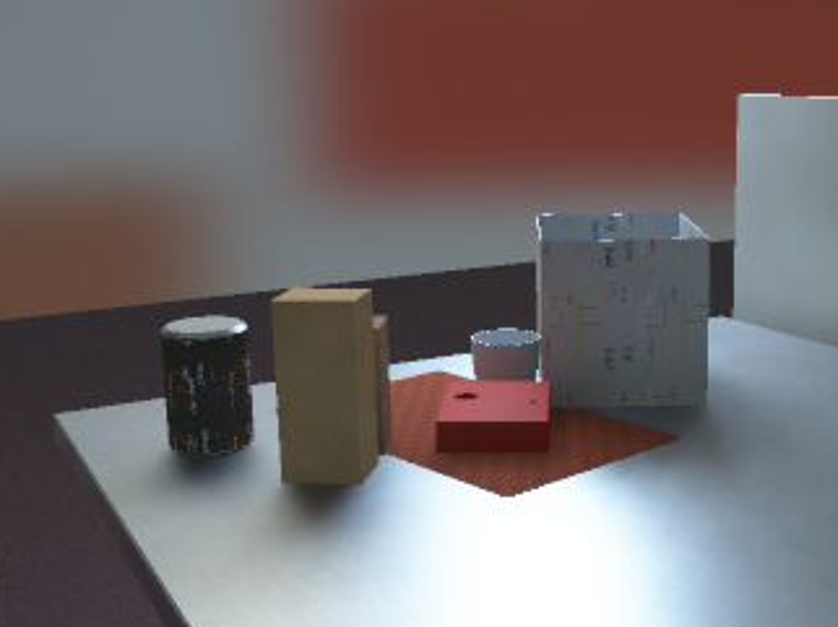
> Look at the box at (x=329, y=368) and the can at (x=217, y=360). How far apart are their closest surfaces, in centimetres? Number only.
6.3
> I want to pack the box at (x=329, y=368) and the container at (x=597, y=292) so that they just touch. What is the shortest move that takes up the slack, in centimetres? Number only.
21.2
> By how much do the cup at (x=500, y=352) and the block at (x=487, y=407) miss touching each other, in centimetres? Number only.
3.1
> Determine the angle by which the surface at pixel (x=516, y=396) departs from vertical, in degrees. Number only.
90
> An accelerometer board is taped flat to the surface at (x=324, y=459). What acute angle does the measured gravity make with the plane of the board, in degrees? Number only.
0
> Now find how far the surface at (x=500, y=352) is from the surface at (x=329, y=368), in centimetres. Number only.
27.1
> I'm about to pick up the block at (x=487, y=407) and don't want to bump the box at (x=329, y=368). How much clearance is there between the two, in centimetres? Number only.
5.4
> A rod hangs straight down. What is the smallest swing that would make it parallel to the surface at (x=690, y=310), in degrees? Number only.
0
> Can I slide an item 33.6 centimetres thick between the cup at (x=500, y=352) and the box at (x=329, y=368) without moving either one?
nope
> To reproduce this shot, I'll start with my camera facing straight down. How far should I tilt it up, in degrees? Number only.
78
